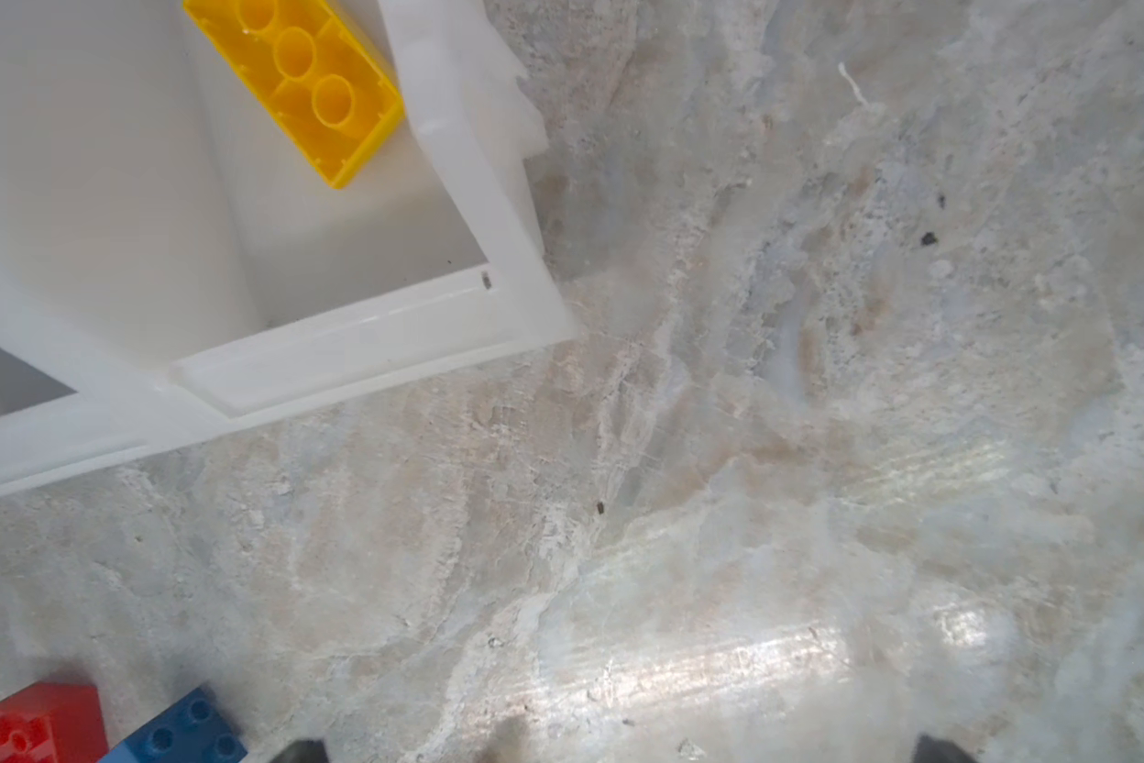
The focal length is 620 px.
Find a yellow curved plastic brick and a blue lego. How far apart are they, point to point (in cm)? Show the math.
Yellow curved plastic brick: at (297, 50), depth: about 17.2 cm
Blue lego: at (175, 757), depth: about 22.3 cm
Gap in the image plane: about 22.3 cm
Depth gap = 22.3 - 17.2 = 5.1 cm
Distance = sqrt(gap in the image plane^2 + depth gap^2) = sqrt(22.3^2 + 5.1^2) = 22.9 cm
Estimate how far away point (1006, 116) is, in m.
0.163
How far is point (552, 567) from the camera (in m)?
0.207
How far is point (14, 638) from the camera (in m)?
0.257
